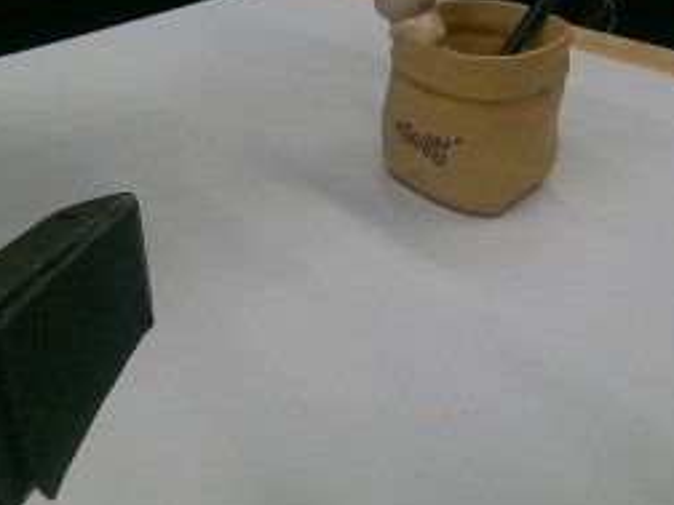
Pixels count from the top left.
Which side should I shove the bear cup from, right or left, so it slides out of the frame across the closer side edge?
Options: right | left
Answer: left
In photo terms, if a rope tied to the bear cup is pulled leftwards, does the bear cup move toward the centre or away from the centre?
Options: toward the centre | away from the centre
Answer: toward the centre
